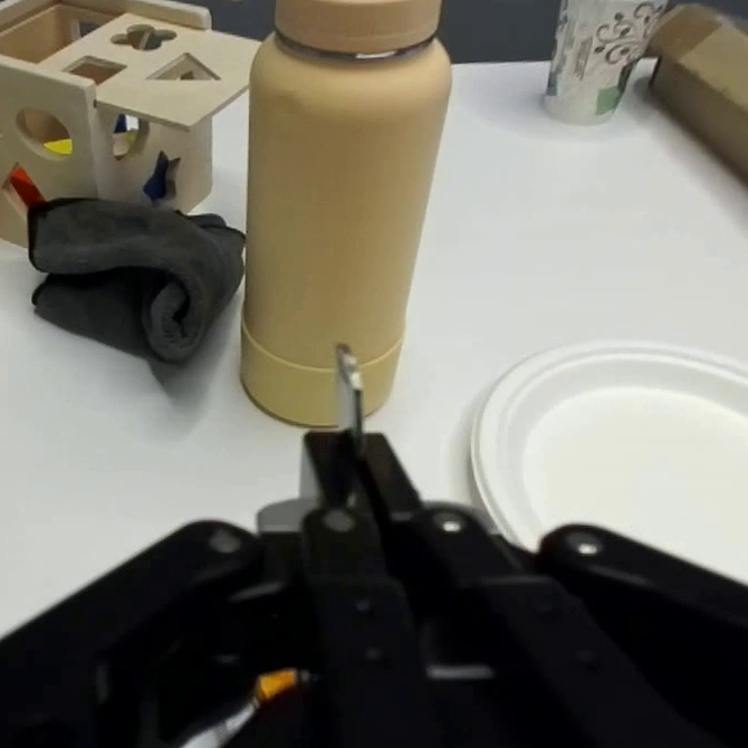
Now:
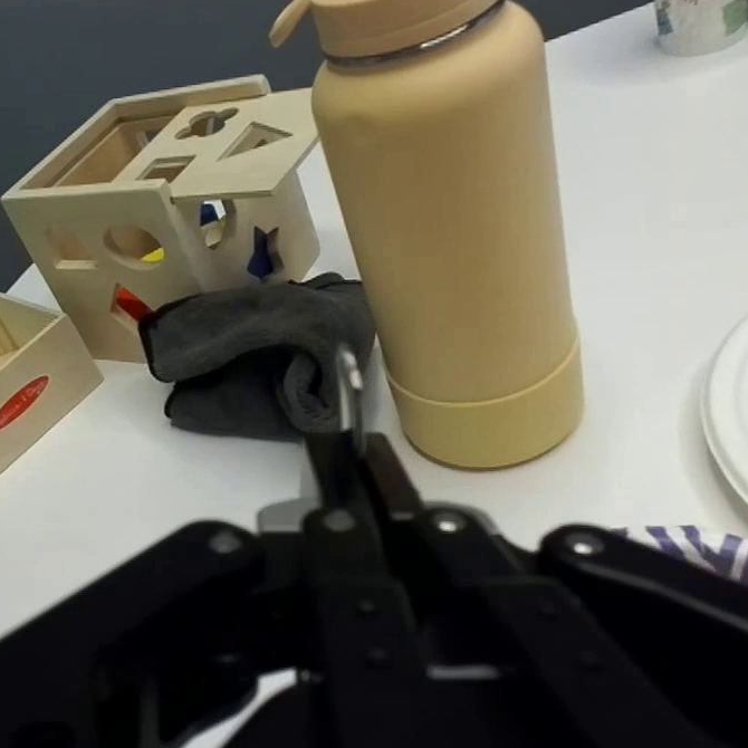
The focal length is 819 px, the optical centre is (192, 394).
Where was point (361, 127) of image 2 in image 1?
[287, 107]
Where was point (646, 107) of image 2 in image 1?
[516, 155]
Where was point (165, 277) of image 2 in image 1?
[66, 172]
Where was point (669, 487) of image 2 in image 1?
[433, 474]
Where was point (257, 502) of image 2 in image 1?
[98, 403]
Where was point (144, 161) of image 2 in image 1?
[75, 53]
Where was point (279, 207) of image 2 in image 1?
[189, 141]
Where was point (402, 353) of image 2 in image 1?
[261, 308]
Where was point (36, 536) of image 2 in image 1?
out of view
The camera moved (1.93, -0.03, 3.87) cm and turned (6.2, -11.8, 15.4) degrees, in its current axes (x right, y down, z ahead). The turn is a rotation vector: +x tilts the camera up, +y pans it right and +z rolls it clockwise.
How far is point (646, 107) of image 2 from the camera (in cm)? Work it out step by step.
Same point in image 1: (516, 155)
Lens distortion: small
With the camera's turn undone = (516, 155) rotated by (-6.2, 11.8, -15.4) degrees = (642, 124)
Disparity in y = 124 - 107 = 17 px
Pixels from centre = 124 - 394 = -270 px
Depth = (focal length · move down - pixels from centre · move ahead) / disparity = (819 · (-0.03) - (-270) · 3.87) / 17 = (-24.57 - (-1044.9)) / 17 = 1020.33 / 17 = 60.0 cm
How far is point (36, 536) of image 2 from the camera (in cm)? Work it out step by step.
Same point in image 1: out of view, so can't triangulate
Estimated depth ≈ 50.1 cm
